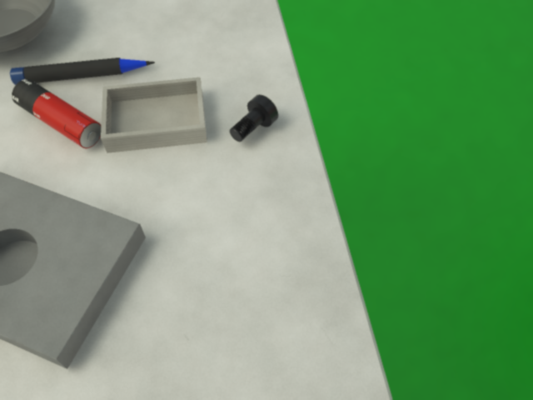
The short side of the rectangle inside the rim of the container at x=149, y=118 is 4.2 cm.
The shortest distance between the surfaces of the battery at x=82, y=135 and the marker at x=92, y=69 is 0.8 cm.
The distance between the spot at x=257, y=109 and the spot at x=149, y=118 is 8.0 cm.
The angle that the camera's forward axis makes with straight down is 32 deg.
